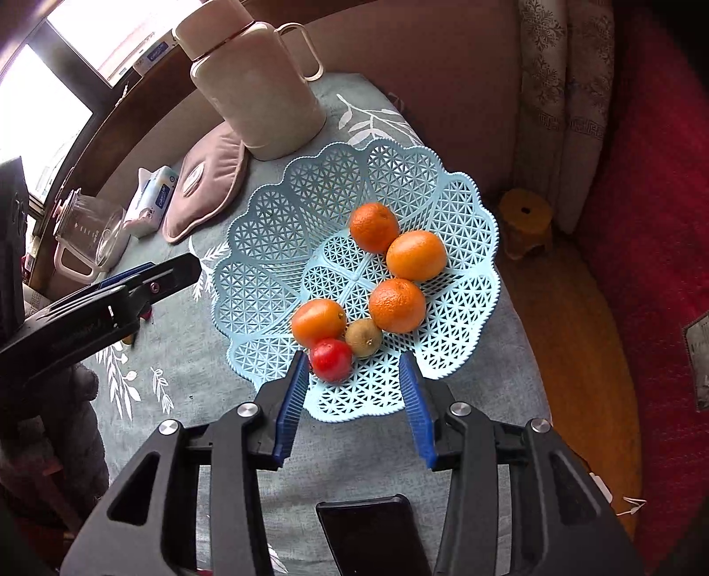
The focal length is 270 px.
**Moving a pointer leftward across the image, is the small kiwi at pixel <364, 337> reached after the cream thermos jug at pixel <257, 89>?**
No.

**Viewing this photo on a small screen that starts at the top and scrolls down, which of the cream thermos jug at pixel <257, 89> or the small kiwi at pixel <364, 337> comes into view first?**
The cream thermos jug.

**Listing the cream thermos jug at pixel <257, 89> and the small kiwi at pixel <364, 337> by position from left to right, someone accidentally reversed the order. Which ended up first, the cream thermos jug at pixel <257, 89> or the small kiwi at pixel <364, 337>?**
The small kiwi.

